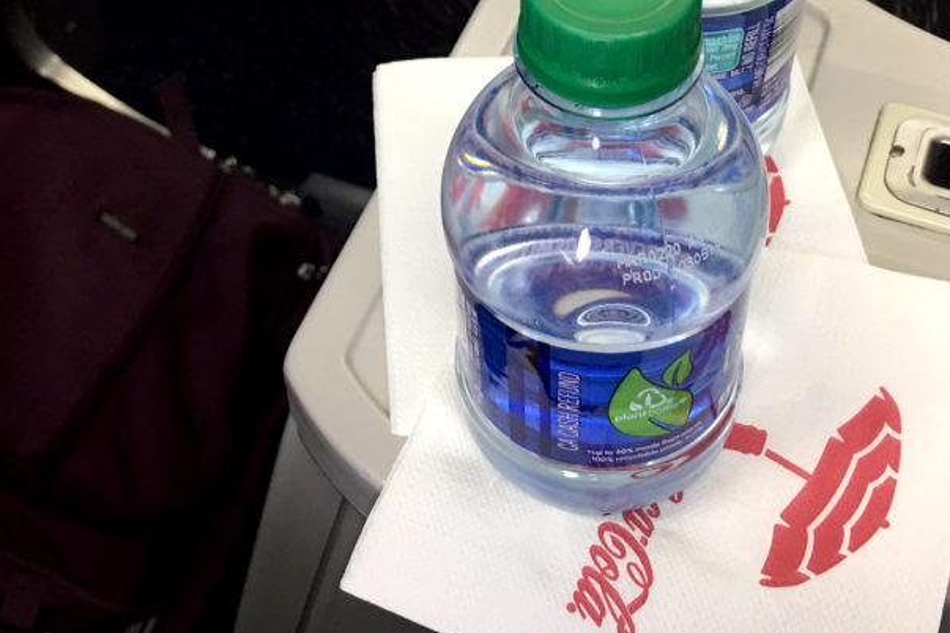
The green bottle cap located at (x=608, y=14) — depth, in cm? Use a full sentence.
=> The green bottle cap located at (x=608, y=14) appears at a camera distance of 36.9 cm.
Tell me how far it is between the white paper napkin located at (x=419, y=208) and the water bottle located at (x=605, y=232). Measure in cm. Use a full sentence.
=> The white paper napkin located at (x=419, y=208) and the water bottle located at (x=605, y=232) sit about 5.1 cm from each other.
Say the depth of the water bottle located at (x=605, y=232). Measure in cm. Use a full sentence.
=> The camera depth at the water bottle located at (x=605, y=232) is 44.9 cm.
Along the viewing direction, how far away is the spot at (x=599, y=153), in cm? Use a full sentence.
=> As far as I can tell, the spot at (x=599, y=153) is 44.3 cm from the camera.
